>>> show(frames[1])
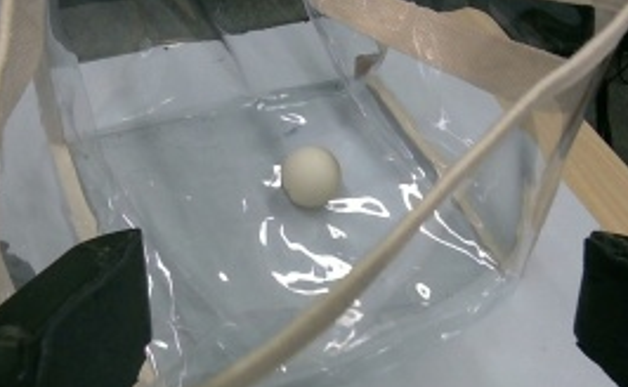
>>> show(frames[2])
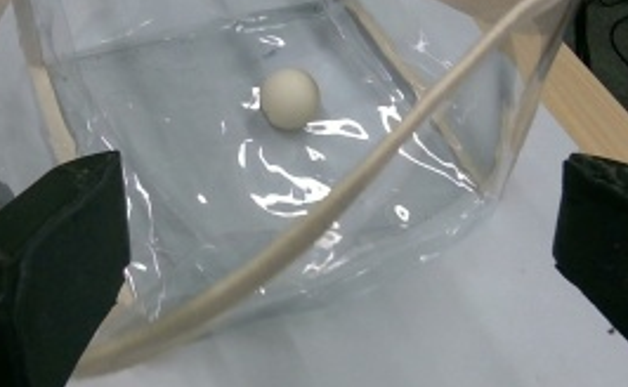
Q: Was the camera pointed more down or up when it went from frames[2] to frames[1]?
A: up
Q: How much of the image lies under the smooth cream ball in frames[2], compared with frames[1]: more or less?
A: more
